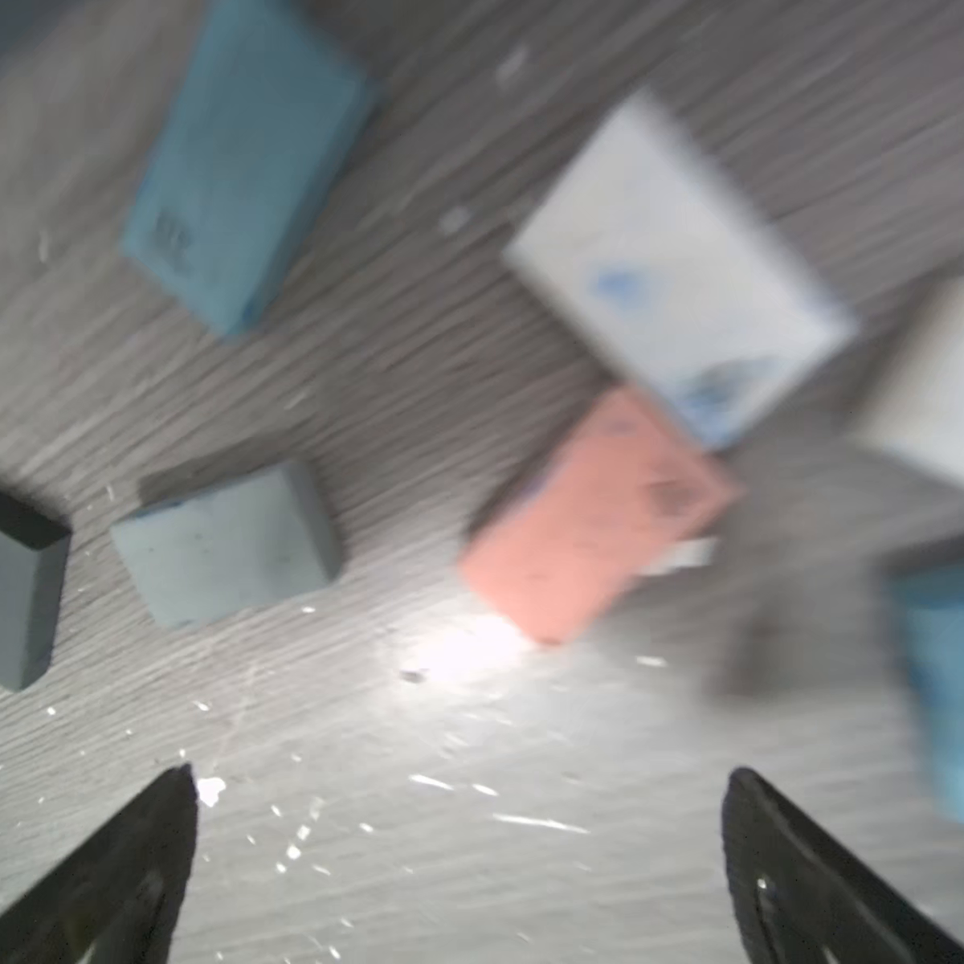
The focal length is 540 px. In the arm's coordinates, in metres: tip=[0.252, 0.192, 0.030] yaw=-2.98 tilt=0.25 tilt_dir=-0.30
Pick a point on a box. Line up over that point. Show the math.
Box: pixel (273, 105)
Spot straight below the gripper: (498, 696)
Offset right in the image ≈ -0.032 m
Offset up in the image ≈ 0.101 m
Image right, in the arm's axes = (cos(yaw), sin(yaw)) = (cos(-2.98), sin(-2.98)) = (-0.987, -0.161)
Image up, in the arm's axes = (-sin(yaw), cos(yaw)) = (0.161, -0.987)
Move = offset right × image right + offset up × image up = -0.032 × (-0.987, -0.161) + 0.101 × (0.161, -0.987) = (0.048, -0.095) m
New position = tip + move = (0.252, 0.192) + (0.048, -0.095) = (0.300, 0.097) m
Distance to move = √(0.048² + (-0.095)²) = 0.106 m
Lined up before moving (within 0.02 m)? 0.106 ≥ 0.02, so no
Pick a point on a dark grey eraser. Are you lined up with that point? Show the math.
Dark grey eraser: pixel (6, 547)
Spot straight below the gripper: (498, 696)
Offset right in the image ≈ -0.111 m
Offset up in the image ≈ 0.025 m
Image right, in the arm's axes = (cos(yaw), sin(yaw)) = (cos(-2.98), sin(-2.98)) = (-0.987, -0.161)
Image up, in the arm's axes = (-sin(yaw), cos(yaw)) = (0.161, -0.987)
Move = offset right × image right + offset up × image up = -0.111 × (-0.987, -0.161) + 0.025 × (0.161, -0.987) = (0.114, -0.007) m
New position = tip + move = (0.252, 0.192) + (0.114, -0.007) = (0.366, 0.185) m
Distance to move = √(0.114² + (-0.007)²) = 0.114 m
Lined up (within 0.02 m)? 0.114 ≥ 0.02, so no
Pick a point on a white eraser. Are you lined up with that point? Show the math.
White eraser: pixel (648, 252)
Spot straight below the gripper: (498, 696)
Offset right in the image ≈ 0.022 m
Offset up in the image ≈ 0.084 m
Image right, in the arm's axes = (cos(yaw), sin(yaw)) = (cos(-2.98), sin(-2.98)) = (-0.987, -0.161)
Image up, in the arm's axes = (-sin(yaw), cos(yaw)) = (0.161, -0.987)
Move = offset right × image right + offset up × image up = 0.022 × (-0.987, -0.161) + 0.084 × (0.161, -0.987) = (-0.008, -0.086) m
New position = tip + move = (0.252, 0.192) + (-0.008, -0.086) = (0.244, 0.106) m
Distance to move = √((-0.008)² + (-0.086)²) = 0.086 m
Lined up (within 0.02 m)? 0.086 ≥ 0.02, so no
